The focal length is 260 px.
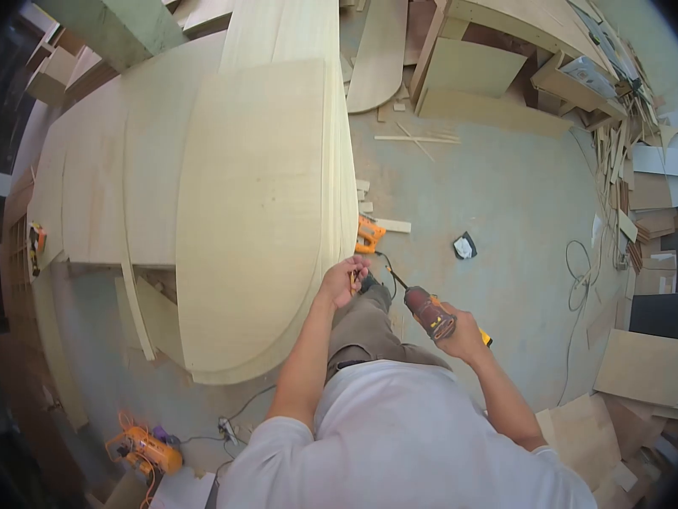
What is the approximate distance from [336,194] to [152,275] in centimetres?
136.8

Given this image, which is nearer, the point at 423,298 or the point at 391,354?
the point at 423,298

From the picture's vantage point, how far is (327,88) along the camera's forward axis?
0.818 metres

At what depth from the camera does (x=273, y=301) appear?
79.4 cm

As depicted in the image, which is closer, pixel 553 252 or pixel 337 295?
pixel 337 295

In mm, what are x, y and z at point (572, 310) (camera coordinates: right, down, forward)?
(1815, 443, 1376)

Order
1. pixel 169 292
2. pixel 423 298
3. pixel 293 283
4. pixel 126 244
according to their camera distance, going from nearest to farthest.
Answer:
pixel 423 298 < pixel 293 283 < pixel 126 244 < pixel 169 292

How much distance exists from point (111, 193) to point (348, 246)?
122.9 cm

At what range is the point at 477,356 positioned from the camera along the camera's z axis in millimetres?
397

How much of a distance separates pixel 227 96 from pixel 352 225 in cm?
72.2

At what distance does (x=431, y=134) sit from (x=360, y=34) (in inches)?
36.85

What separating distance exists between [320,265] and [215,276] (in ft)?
1.173

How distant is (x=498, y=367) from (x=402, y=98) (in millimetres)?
1493

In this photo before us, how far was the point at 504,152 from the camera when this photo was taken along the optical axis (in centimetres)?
136.1

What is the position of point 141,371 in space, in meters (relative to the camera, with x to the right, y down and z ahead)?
(-1.521, 0.906, 1.425)

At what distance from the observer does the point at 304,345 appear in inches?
18.80

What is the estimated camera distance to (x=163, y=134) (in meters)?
0.833

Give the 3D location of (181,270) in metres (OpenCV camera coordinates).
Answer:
(-0.564, 0.059, 0.810)

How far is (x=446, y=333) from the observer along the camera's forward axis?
40.9 centimetres

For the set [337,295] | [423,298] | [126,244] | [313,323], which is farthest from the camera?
[126,244]

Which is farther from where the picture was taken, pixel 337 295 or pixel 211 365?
pixel 211 365

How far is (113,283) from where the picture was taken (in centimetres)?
140.8

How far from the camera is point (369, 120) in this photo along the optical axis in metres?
1.363
